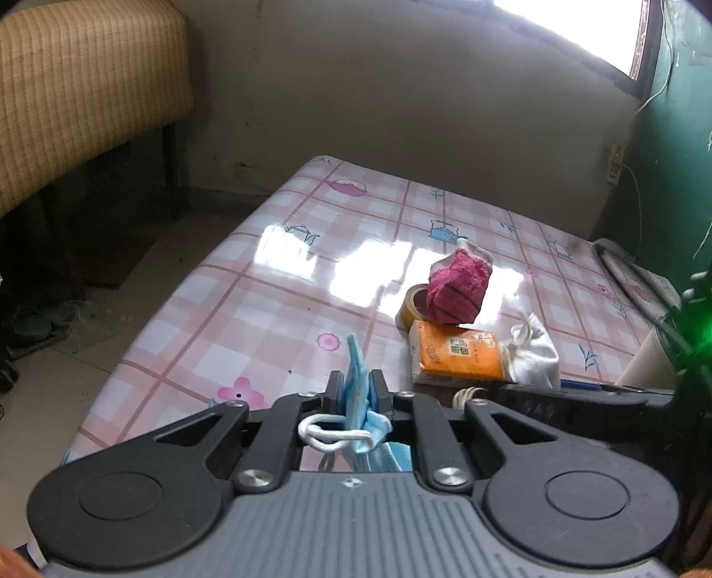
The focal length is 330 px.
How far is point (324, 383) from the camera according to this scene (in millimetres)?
235

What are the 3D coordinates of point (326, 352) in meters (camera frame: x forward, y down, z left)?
(0.259, 0.038, 0.022)

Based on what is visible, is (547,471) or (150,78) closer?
(547,471)

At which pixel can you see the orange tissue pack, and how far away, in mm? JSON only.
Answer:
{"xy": [454, 356], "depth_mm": 249}

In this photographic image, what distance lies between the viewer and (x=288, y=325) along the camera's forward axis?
0.27m

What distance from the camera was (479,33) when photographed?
0.73 metres

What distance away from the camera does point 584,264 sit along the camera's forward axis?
476 millimetres

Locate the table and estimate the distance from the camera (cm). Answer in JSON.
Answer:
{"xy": [276, 285], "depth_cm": 30.3}

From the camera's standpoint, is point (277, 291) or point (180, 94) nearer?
point (277, 291)

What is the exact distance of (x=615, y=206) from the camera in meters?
0.96

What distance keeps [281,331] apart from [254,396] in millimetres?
65

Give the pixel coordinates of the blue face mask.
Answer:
(358, 378)

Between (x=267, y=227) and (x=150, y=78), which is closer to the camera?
(x=267, y=227)

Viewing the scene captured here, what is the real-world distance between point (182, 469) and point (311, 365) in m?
0.19

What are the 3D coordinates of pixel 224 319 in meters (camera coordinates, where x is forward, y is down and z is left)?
(0.260, 0.013, 0.108)

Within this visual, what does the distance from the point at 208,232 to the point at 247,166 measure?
0.28 m

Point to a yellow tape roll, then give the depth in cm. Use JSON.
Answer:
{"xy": [412, 307], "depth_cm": 29.4}

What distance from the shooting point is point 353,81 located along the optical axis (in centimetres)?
88.3

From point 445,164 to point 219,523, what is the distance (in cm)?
117.0

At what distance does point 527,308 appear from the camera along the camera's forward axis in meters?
0.35

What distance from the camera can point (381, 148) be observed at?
3.365 feet
